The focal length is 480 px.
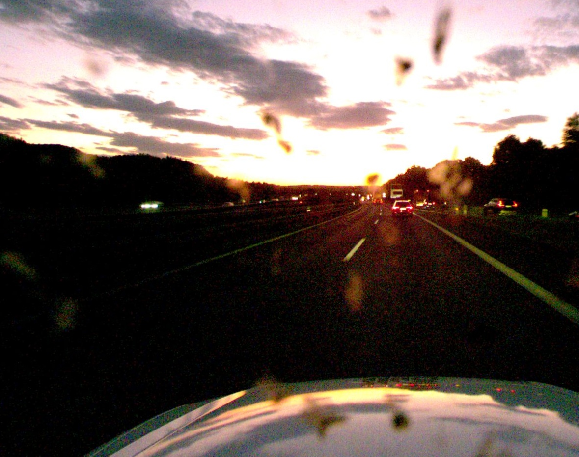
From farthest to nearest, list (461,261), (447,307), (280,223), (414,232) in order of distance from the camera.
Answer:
(280,223) → (414,232) → (461,261) → (447,307)

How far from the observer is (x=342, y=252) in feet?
46.5

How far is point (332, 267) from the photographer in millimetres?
10982

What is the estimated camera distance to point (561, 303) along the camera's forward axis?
20.3ft

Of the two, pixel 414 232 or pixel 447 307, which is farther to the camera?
pixel 414 232

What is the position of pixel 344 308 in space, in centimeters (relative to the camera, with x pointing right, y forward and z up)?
(78, 680, -112)

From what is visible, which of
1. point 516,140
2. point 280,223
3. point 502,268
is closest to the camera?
point 502,268

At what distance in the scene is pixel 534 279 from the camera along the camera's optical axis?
319 inches

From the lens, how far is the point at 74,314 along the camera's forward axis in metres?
7.50

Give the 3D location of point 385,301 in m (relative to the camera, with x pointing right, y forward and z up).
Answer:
(1.43, 7.14, -1.09)

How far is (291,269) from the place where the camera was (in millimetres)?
10878

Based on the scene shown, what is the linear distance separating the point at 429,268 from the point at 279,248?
6824 millimetres

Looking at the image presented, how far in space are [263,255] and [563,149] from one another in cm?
4533

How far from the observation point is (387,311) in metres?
6.43

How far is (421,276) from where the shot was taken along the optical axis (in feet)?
30.0

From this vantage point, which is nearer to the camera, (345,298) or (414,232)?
(345,298)

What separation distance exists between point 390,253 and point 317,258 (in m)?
2.23

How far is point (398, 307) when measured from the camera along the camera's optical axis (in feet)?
21.6

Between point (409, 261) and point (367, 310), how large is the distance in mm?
5295

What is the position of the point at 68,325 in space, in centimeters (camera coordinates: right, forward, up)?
(-273, 688, -119)

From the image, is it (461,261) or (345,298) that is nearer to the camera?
(345,298)

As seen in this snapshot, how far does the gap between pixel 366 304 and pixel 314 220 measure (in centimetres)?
2712

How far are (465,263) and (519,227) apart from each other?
513 inches
